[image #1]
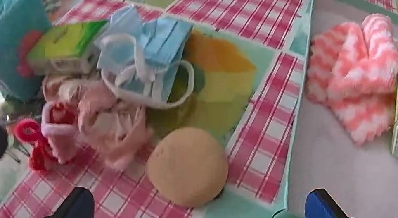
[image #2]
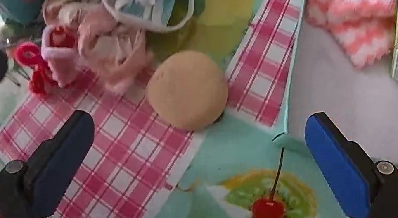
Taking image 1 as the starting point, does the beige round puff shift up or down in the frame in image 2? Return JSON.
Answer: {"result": "up"}
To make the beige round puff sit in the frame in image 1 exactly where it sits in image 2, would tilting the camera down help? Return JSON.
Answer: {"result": "yes"}
